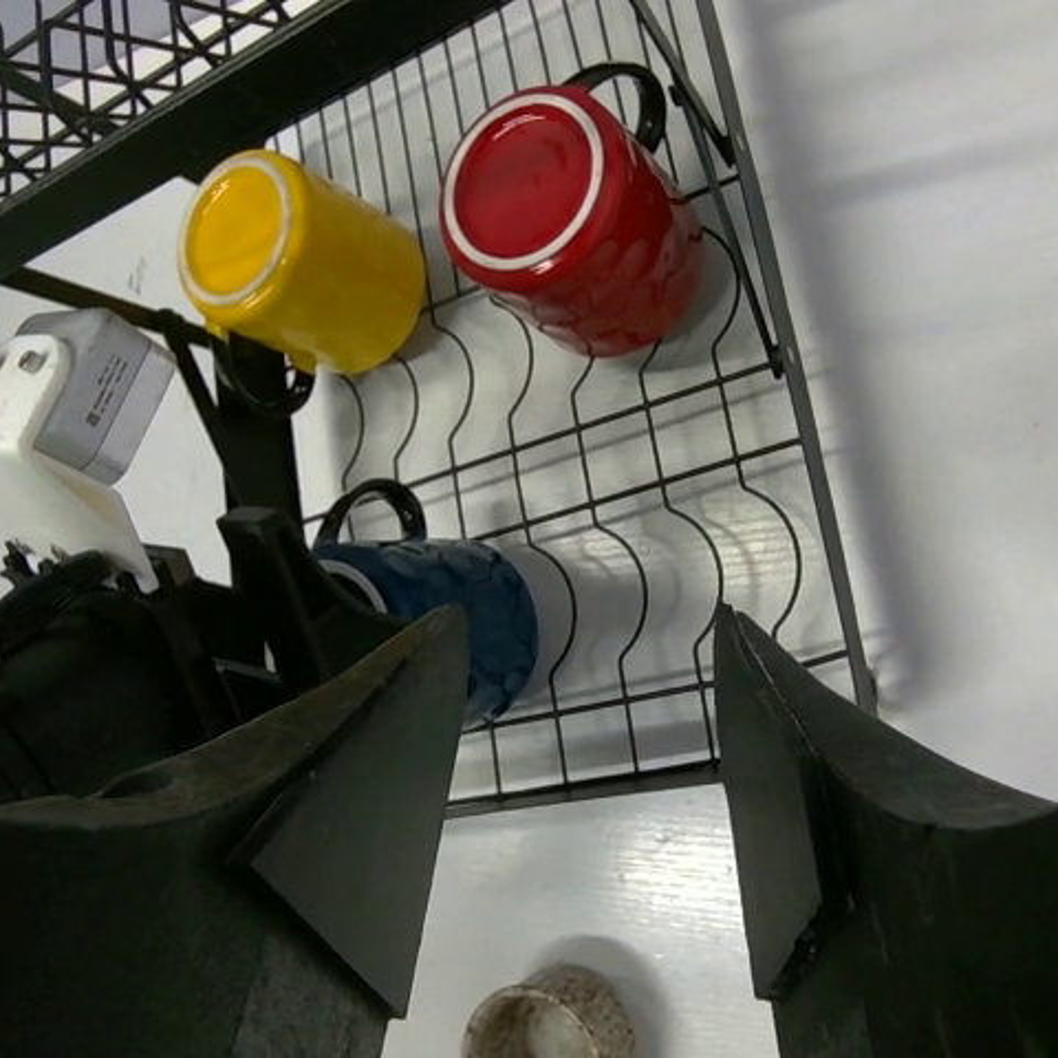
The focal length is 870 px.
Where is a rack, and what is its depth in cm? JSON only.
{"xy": [651, 483], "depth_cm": 40.6}
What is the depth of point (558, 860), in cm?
41.4
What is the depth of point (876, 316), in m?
0.379
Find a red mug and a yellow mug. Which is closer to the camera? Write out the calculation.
Red mug: at (567, 221), depth ≈ 31.8 cm
Yellow mug: at (294, 265), depth ≈ 38.1 cm
Depths: 31.8 < 38.1
Closer to the camera: red mug
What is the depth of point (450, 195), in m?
0.341
